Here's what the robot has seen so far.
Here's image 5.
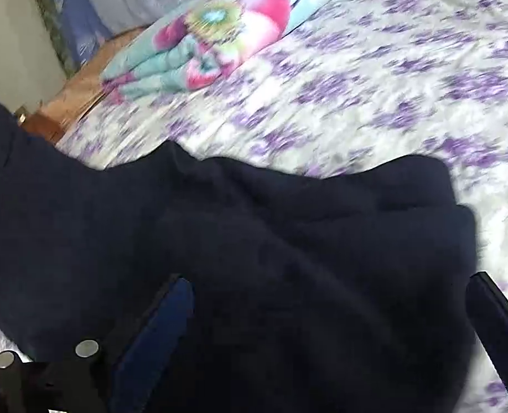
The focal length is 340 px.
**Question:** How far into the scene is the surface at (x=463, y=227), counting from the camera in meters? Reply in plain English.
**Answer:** 0.139 meters.

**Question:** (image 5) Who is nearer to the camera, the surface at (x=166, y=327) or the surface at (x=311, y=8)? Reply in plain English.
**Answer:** the surface at (x=166, y=327)

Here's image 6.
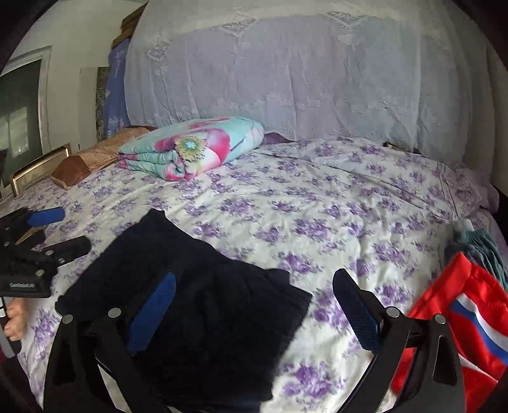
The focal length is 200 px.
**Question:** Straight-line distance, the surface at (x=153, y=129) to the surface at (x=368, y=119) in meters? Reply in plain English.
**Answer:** Around 0.970 meters.

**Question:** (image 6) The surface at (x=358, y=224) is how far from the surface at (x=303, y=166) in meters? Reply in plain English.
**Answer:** Around 0.293 meters, point to point.

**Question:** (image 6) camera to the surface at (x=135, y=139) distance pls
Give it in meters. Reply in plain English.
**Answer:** Roughly 0.596 meters from the viewpoint.

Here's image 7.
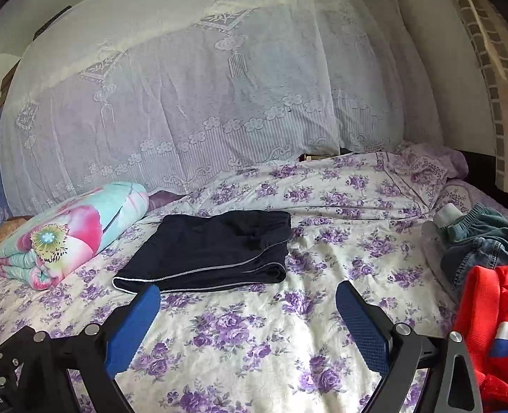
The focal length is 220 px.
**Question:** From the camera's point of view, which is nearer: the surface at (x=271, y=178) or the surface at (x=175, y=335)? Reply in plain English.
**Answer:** The surface at (x=175, y=335) is in front.

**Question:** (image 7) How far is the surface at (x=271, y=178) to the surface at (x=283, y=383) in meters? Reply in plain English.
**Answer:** Just about 0.443 meters.

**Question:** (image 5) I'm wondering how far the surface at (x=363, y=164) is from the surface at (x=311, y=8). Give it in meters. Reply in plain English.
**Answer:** I'd say 0.451 meters.

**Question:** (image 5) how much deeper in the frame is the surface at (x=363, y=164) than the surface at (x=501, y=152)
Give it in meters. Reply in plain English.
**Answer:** Close to 0.055 meters.

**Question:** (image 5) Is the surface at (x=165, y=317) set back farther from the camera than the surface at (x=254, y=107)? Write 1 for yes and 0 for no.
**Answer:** 0

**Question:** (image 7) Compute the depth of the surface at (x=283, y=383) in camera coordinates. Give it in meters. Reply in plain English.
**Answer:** Its depth is about 0.130 meters.

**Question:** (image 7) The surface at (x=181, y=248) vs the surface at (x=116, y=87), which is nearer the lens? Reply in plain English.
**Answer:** Should be the surface at (x=181, y=248).

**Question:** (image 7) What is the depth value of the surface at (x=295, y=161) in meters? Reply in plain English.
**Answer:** Roughly 0.569 meters.

